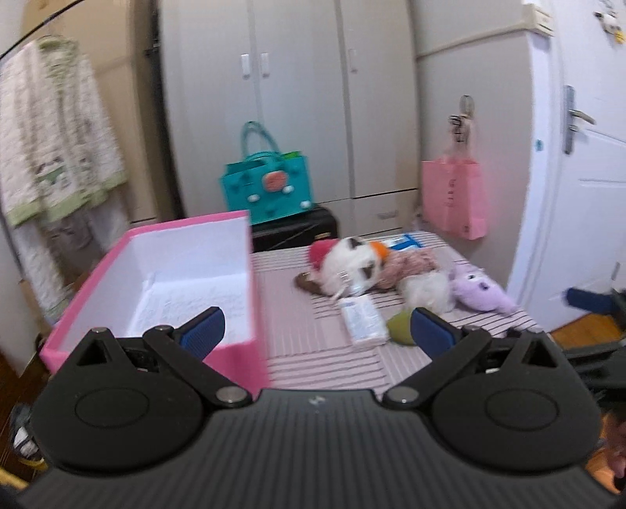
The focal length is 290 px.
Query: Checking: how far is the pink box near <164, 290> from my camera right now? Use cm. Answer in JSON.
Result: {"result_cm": 43.6}
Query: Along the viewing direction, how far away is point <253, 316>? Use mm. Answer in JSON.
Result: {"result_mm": 220}
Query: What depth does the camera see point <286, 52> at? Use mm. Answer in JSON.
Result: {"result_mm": 959}
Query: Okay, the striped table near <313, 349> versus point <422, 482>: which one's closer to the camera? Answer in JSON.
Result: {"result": "point <422, 482>"}
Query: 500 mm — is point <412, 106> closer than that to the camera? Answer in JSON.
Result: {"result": false}
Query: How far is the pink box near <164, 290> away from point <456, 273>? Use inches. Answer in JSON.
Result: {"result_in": 18.1}
